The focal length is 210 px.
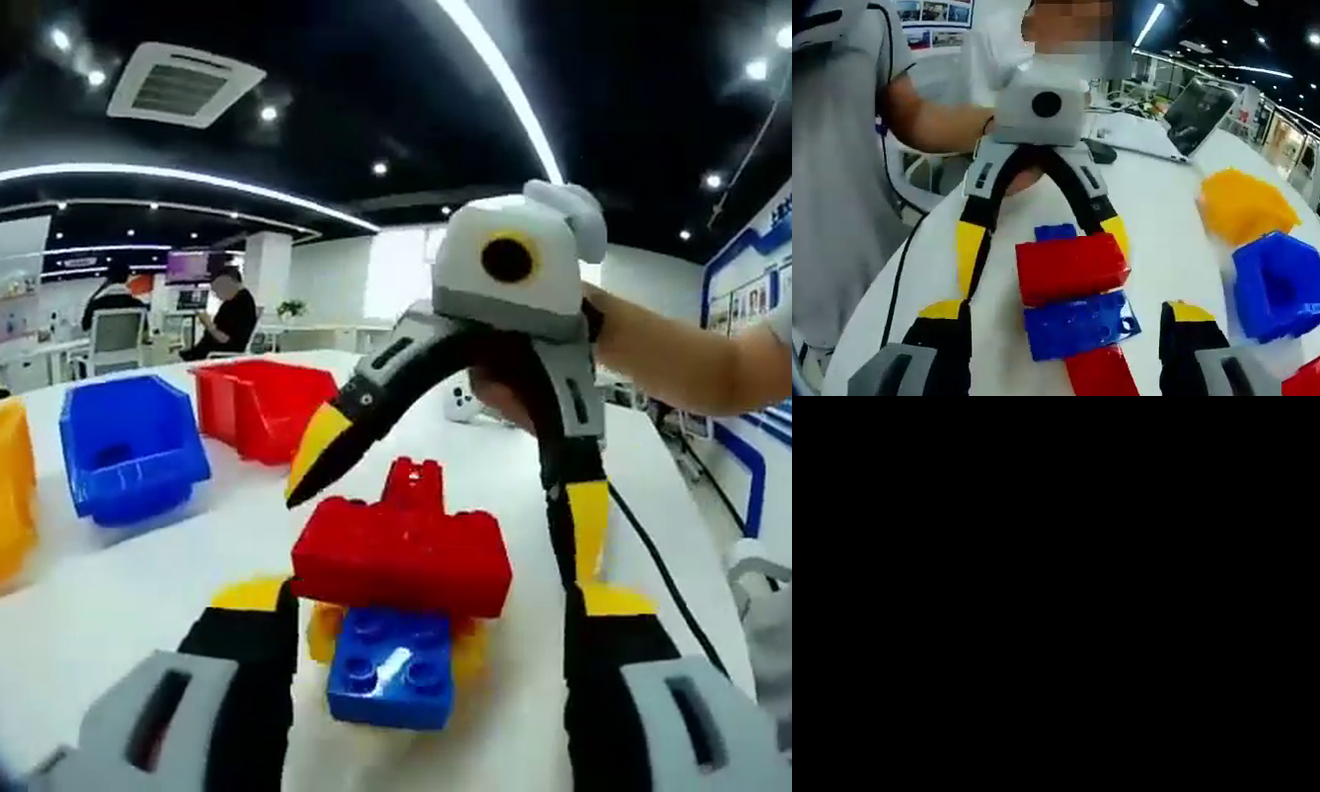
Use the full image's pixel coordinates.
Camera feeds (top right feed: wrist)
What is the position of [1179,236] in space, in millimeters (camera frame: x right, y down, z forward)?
(161, 50, 236)

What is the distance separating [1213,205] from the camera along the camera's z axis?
0.25 m

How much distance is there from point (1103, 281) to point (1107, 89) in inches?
44.91

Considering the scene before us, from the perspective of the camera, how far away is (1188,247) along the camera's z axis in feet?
0.72

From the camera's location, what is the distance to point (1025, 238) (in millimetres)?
225

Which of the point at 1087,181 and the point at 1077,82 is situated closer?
the point at 1077,82

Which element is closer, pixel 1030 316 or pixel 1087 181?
pixel 1030 316

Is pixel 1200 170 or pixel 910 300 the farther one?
pixel 1200 170

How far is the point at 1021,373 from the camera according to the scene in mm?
112

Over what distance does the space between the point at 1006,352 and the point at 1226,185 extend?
362mm

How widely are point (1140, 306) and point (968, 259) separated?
15.2cm

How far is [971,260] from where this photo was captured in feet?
0.37

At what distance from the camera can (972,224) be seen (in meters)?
0.12

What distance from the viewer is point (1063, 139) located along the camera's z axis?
176 millimetres

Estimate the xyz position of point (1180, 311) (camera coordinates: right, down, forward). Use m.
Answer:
(0.061, 0.056, 0.079)

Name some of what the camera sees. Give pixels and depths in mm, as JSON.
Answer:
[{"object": "open laptop", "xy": [1193, 115], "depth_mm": 440}]

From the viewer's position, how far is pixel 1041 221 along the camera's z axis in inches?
9.71

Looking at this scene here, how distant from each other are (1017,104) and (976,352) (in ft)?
0.64
